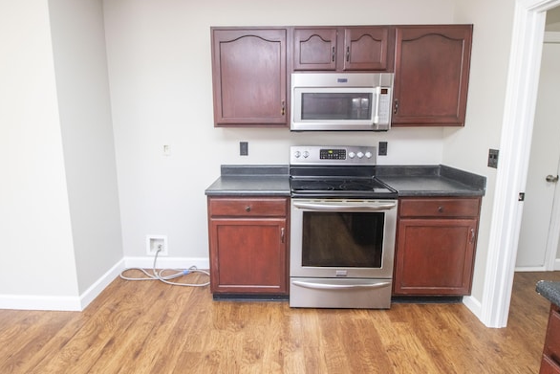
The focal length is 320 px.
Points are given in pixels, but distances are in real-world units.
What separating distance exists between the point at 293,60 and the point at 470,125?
4.53 ft

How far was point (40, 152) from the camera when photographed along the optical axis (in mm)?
2073

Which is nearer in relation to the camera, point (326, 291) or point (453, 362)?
point (453, 362)

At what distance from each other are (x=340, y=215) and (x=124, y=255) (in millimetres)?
2055

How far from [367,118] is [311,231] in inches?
36.5

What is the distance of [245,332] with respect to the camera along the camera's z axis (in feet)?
6.84

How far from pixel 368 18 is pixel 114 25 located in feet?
6.79

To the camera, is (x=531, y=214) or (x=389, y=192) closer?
(x=389, y=192)

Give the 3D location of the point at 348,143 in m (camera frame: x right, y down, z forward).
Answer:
(0.58, -0.37, 2.74)

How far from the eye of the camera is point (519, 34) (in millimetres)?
1857

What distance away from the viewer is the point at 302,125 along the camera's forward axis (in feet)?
7.70

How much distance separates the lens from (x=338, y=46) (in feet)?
7.45

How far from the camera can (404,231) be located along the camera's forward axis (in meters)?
2.27

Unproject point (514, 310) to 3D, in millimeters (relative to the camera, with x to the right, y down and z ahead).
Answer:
(1699, 891, 2364)

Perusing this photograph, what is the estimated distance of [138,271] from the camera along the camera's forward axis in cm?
292

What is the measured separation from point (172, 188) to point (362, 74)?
184 centimetres

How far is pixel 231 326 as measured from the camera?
84.4 inches

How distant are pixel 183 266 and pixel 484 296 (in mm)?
2402

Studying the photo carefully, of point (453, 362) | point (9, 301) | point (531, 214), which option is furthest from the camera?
point (531, 214)

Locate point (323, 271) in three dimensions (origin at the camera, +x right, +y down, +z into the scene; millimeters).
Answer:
(311, 601, 2304)

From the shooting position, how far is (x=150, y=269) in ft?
9.62

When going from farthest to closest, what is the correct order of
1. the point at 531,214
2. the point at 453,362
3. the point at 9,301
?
the point at 531,214 > the point at 9,301 > the point at 453,362

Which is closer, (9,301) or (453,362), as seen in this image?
(453,362)
